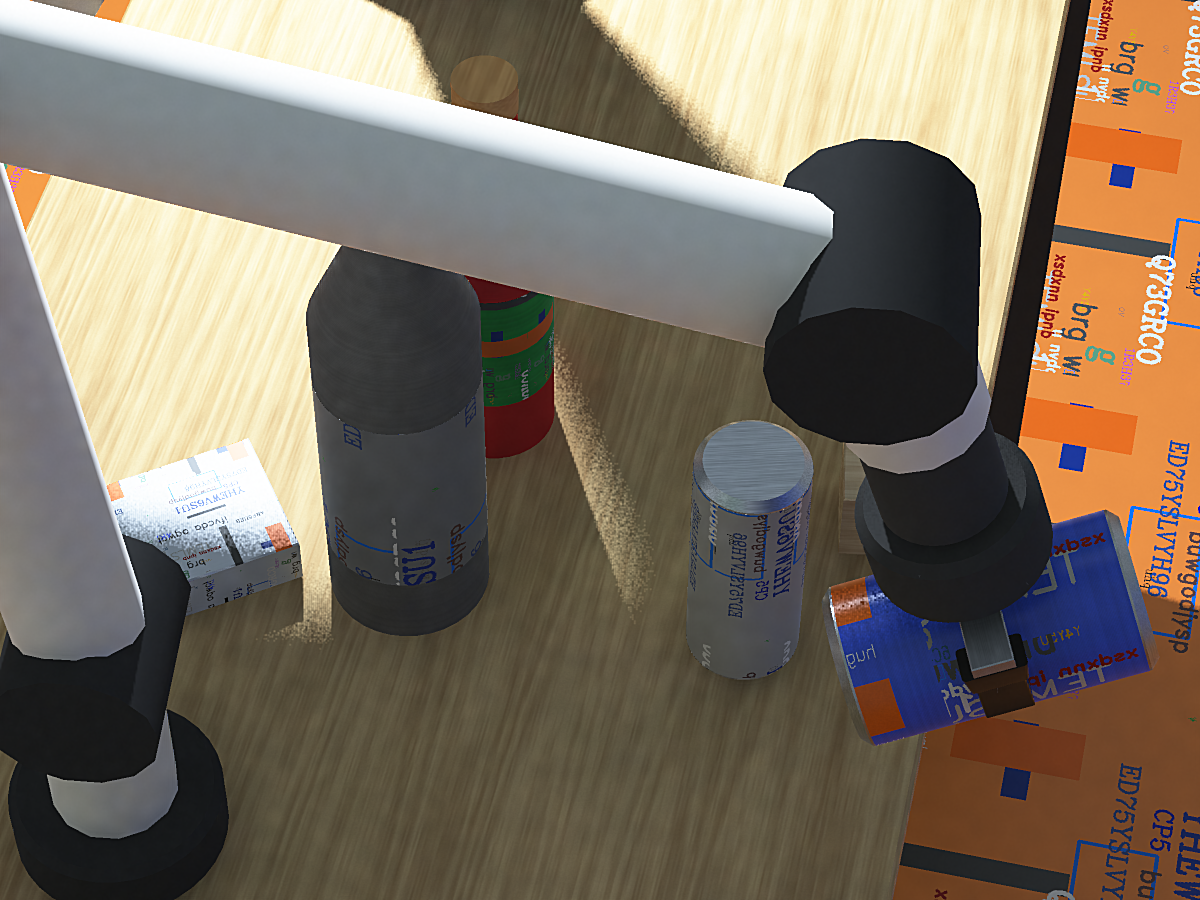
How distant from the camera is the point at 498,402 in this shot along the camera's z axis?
5.261 ft

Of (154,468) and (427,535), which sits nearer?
(427,535)

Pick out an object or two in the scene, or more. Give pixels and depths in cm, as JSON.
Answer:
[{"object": "can", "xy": [747, 548], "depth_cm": 147.1}, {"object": "bottle", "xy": [400, 440], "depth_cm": 145.5}]

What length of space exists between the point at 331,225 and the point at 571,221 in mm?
81

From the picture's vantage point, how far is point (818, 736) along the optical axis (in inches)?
60.42

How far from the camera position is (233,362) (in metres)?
1.675

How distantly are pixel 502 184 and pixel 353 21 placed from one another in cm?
73.2

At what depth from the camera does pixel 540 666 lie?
155.9cm

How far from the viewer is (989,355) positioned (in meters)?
1.681

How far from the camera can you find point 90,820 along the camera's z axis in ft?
4.747

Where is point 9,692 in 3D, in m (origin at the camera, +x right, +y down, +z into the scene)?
(-0.240, 0.099, 1.353)

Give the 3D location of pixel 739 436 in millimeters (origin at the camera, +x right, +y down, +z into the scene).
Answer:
(62, -6, 1474)

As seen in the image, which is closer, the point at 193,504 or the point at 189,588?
the point at 189,588

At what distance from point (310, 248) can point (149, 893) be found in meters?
0.401

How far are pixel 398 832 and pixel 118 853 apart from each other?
5.07 inches

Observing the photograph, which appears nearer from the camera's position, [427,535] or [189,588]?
[189,588]

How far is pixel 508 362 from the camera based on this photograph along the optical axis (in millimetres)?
1582

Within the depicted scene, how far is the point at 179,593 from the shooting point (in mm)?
1406
